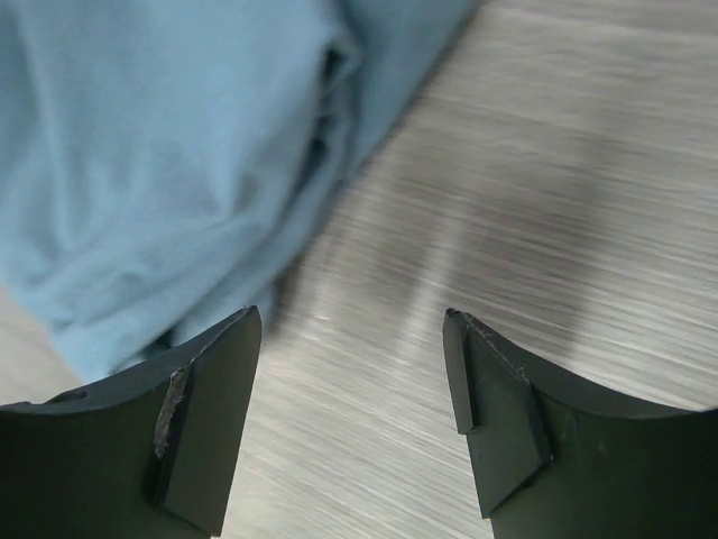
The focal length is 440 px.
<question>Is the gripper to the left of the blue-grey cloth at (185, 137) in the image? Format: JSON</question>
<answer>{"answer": false}</answer>
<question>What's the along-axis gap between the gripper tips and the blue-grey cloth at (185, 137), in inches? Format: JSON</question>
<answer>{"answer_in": 2.1}</answer>
